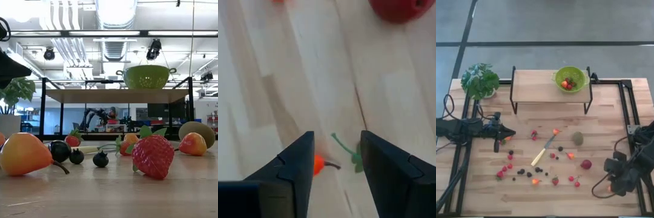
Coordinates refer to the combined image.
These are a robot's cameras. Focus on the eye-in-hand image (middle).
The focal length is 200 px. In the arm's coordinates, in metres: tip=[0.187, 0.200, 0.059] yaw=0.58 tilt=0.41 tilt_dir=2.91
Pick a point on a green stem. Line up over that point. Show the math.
Green stem: at (344, 147)
Where the gripper would land: (356, 124)
Offset right in the picture ~ -0.011 m
Offset up in the picture ~ -0.022 m
Picture right, in the arm's axes = (cos(yaw), sin(yaw)) = (cos(0.58), sin(0.58)) = (0.836, 0.548)
Picture up, in the arm's axes = (-sin(yaw), cos(yaw)) = (-0.548, 0.836)
Move = offset right * picture right + offset up * picture up = -0.011 * (0.836, 0.548) + (-0.022) * (-0.548, 0.836) = (0.003, -0.024) m
Target = tip + move = (0.187, 0.200) + (0.003, -0.024) = (0.190, 0.176) m
Length of the move = sqrt(0.003**2 + (-0.024)**2) = 0.024 m
Lined up before moving (within 0.02 m)? 0.024 >= 0.02, so no
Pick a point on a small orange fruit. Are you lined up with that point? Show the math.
Small orange fruit: at (321, 163)
Where the gripper would land: (356, 124)
Offset right in the picture ~ -0.029 m
Offset up in the picture ~ -0.036 m
Picture right, in the arm's axes = (cos(yaw), sin(yaw)) = (cos(0.58), sin(0.58)) = (0.836, 0.548)
Picture up, in the arm's axes = (-sin(yaw), cos(yaw)) = (-0.548, 0.836)
Move = offset right * picture right + offset up * picture up = -0.029 * (0.836, 0.548) + (-0.036) * (-0.548, 0.836) = (-0.005, -0.046) m
Target = tip + move = (0.187, 0.200) + (-0.005, -0.046) = (0.182, 0.154) m
Length of the move = sqrt((-0.005)**2 + (-0.046)**2) = 0.046 m
Lined up (within 0.02 m)? 0.046 >= 0.02, so no
